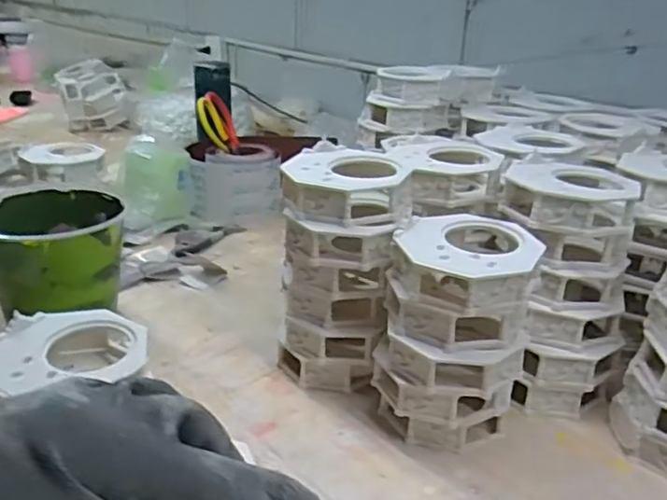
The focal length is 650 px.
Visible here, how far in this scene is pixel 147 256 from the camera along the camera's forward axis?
912 millimetres

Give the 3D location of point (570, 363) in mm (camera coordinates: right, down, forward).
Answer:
(220, 105, 606)

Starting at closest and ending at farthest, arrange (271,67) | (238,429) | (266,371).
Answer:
(238,429)
(266,371)
(271,67)

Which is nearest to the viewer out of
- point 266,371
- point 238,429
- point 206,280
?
point 238,429

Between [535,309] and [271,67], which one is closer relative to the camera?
[535,309]

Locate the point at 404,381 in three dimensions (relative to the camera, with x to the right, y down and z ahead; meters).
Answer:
(0.061, 0.113, 0.556)

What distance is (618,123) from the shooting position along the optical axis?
2.677ft

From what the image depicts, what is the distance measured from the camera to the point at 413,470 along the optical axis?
55.7cm

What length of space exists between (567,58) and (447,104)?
0.586 metres

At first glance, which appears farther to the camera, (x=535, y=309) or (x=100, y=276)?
(x=100, y=276)

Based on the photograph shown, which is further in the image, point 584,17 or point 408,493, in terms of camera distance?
point 584,17

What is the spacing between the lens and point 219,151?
1084 mm

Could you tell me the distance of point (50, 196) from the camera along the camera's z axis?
0.771 meters

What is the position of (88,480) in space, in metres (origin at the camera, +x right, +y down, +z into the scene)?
(-0.082, 0.078, 0.219)

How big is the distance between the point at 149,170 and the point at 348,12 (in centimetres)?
106.1

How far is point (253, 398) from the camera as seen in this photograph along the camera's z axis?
2.104 feet

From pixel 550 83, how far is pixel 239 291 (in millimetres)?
923

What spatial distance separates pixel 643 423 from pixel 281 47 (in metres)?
1.734

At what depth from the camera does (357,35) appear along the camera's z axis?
1824 millimetres

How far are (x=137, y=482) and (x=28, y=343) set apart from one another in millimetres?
326

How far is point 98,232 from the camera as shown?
685mm

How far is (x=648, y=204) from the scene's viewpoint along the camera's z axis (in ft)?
2.092

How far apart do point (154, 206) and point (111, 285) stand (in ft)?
0.928
